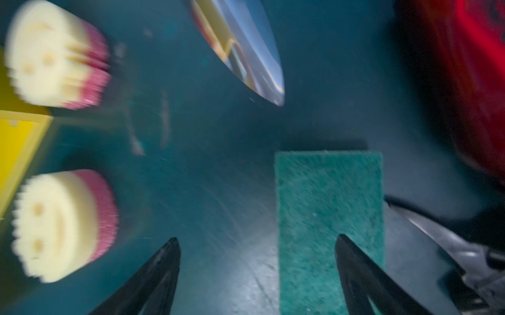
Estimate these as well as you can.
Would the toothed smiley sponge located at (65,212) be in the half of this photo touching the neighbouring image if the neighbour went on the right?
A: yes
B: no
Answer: B
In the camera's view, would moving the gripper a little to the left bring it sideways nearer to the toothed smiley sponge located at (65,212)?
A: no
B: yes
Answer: B
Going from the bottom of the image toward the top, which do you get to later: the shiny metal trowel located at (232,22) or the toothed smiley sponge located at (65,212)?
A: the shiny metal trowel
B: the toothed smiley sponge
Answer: A
